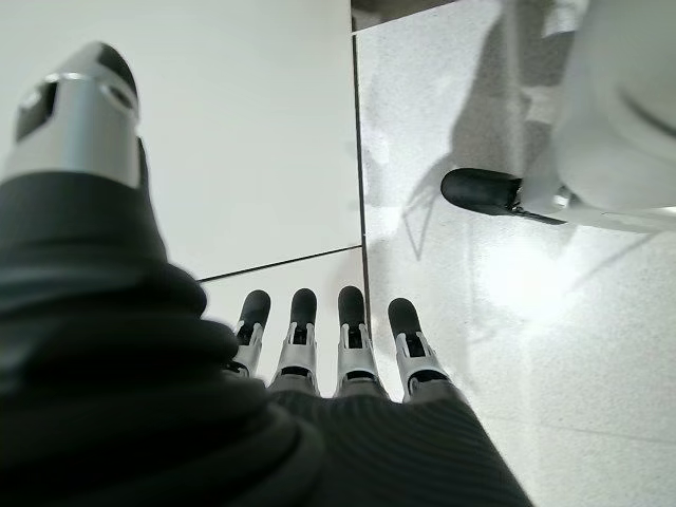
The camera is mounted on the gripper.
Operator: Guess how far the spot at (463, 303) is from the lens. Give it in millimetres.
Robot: 558 millimetres
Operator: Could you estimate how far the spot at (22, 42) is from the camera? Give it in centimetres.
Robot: 14.0 centimetres
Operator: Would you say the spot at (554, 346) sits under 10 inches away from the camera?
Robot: No
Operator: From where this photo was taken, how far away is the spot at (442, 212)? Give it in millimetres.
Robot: 564 millimetres
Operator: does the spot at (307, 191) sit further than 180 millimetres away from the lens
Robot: Yes
